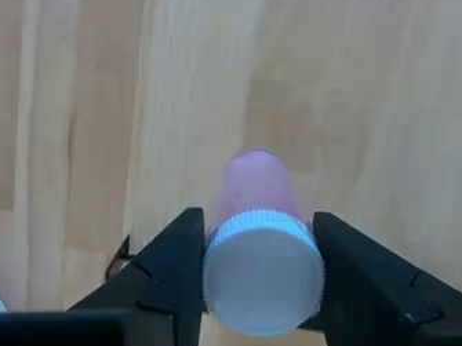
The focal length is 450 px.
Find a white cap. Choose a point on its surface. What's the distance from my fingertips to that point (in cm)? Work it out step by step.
Where the fingertips would meet: pixel (266, 233), depth ≈ 11.0 cm
White cap: pixel (262, 263), depth ≈ 9.0 cm
Forward = object depth − fingertip depth = 9.0 − 11.0 = -2.0 cm
Right of the fingertips ≈ -0.3 cm
Down from the fingertips ≈ 0.3 cm
Total distance = √(forward² + right² + down²) = √((-2.0)² + (-0.3)² + 0.3²) = 2.0 cm
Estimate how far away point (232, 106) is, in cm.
20.6
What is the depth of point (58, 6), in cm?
34.3
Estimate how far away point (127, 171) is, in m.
0.363
